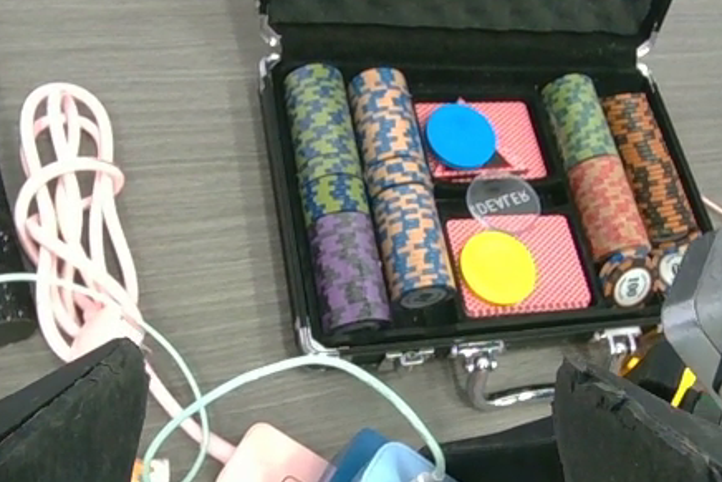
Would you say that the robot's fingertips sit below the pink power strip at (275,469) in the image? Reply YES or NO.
NO.

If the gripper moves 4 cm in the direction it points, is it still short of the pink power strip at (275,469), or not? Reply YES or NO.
YES.

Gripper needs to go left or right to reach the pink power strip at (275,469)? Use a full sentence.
Horizontally, the pink power strip at (275,469) is offset from the gripper to the left.

